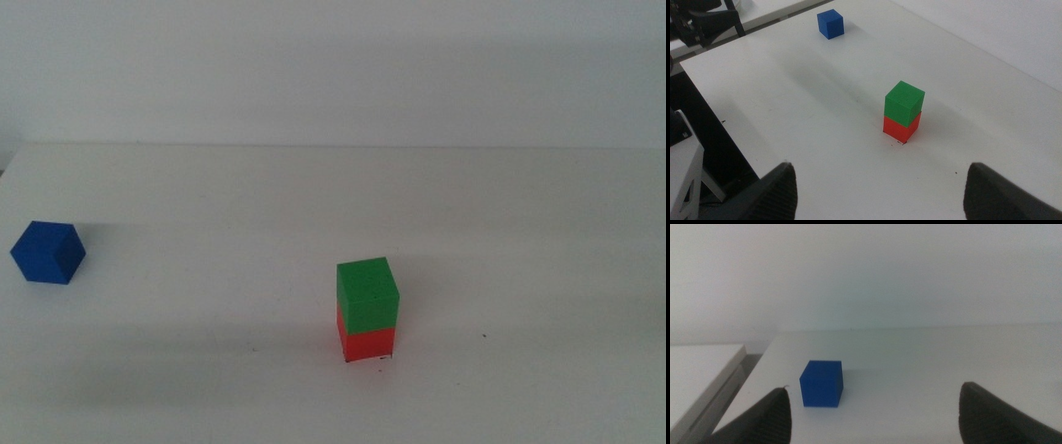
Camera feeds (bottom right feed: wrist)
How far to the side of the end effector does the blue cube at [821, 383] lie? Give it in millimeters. left 67
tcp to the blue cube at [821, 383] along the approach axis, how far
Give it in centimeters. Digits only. 23.5
